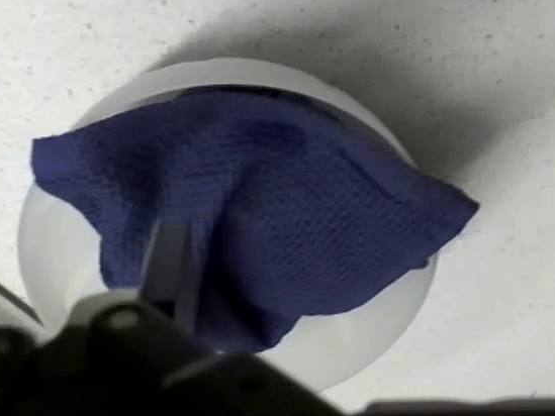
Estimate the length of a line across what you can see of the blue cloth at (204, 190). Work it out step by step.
Actual size ≈ 16.4 cm
Endpoints: (90, 125), (378, 291)
Size in pixels = sqrt((378 - 90)^2 + (291 - 125)^2) = 332 px
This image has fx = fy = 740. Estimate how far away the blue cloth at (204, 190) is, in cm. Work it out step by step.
Distance = focal length * actual size / size in pixels = 740 * 16.4 / 332 = 36.6 cm
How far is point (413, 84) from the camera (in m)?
0.391
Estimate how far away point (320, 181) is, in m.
0.343
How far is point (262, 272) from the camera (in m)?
0.370
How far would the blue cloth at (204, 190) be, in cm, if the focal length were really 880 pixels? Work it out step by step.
Distance = focal length * actual size / size in pixels = 880 * 16.4 / 332 = 43.5 cm
